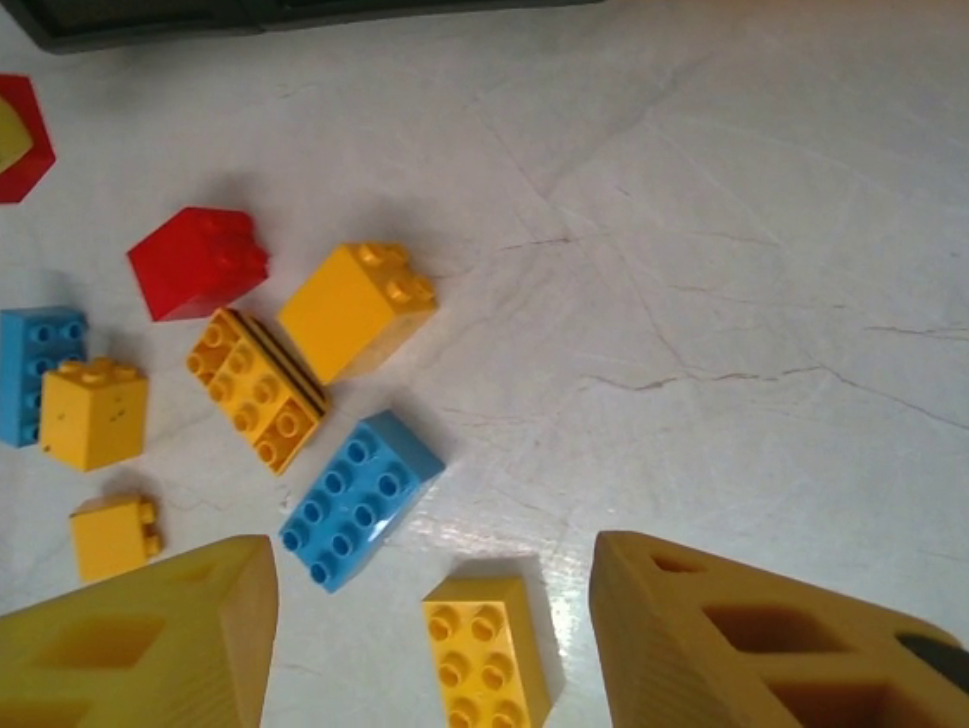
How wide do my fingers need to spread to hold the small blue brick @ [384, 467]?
3.1 cm.
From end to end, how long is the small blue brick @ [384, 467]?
6.6 cm.
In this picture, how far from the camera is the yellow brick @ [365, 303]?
22.2 cm.
